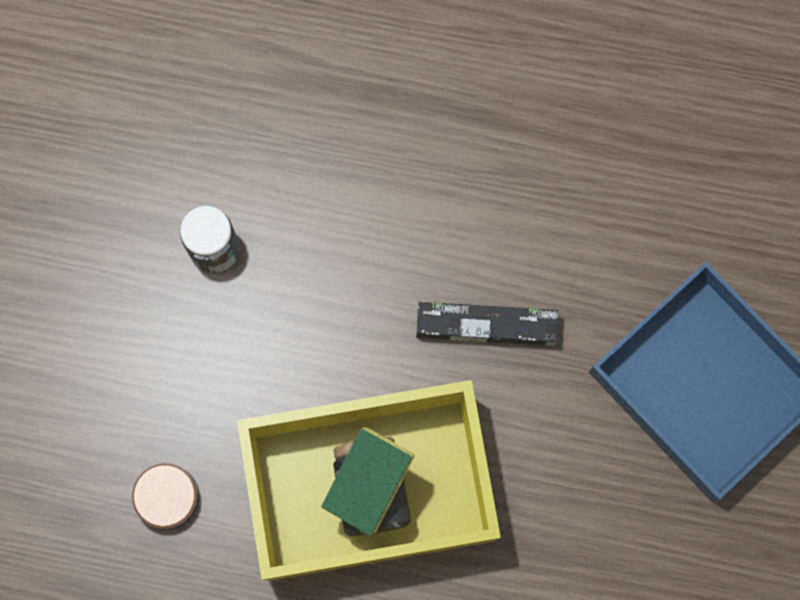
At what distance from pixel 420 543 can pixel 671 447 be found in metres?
0.357

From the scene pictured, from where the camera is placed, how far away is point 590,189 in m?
2.211

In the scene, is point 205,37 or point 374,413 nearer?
point 374,413

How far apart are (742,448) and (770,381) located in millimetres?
99

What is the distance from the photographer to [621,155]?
87.41 inches

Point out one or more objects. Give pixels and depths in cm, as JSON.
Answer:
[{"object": "bin", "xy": [706, 382], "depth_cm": 215.8}, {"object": "jar", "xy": [210, 239], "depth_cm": 207.4}]

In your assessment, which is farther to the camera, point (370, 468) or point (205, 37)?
point (205, 37)

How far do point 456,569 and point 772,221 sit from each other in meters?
0.641

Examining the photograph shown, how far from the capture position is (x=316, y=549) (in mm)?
2113

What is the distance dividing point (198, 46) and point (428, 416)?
1.998 ft

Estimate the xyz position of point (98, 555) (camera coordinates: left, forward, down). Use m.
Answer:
(0.396, 2.113, 0.335)

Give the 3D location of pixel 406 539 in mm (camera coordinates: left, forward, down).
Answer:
(-9, 2117, 315)

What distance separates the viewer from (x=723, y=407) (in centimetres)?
215.2

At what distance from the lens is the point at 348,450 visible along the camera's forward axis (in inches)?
81.07

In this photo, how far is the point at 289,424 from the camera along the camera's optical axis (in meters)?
2.061

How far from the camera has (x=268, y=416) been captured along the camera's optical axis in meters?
2.029

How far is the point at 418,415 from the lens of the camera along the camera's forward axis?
2.148 m
